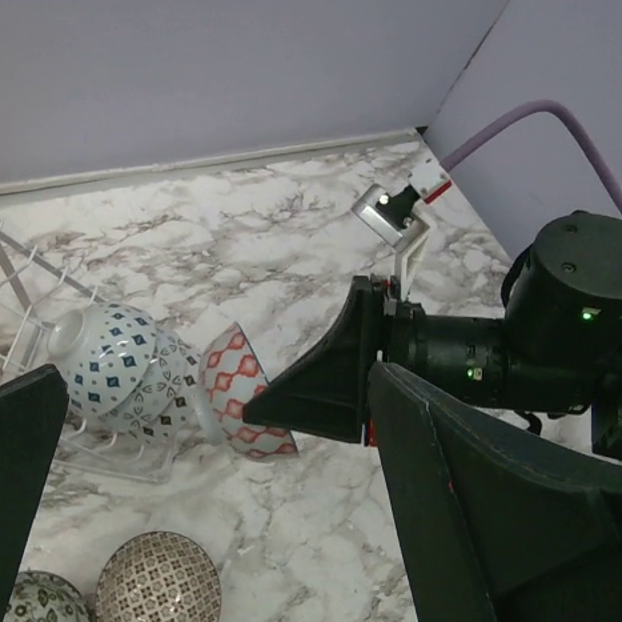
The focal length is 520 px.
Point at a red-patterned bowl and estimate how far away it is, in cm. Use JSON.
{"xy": [232, 374], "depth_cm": 36.9}
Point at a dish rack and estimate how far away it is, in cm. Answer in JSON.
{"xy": [19, 292], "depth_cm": 57.5}
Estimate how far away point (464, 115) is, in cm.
96.0
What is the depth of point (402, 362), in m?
0.302
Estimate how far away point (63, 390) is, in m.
0.151
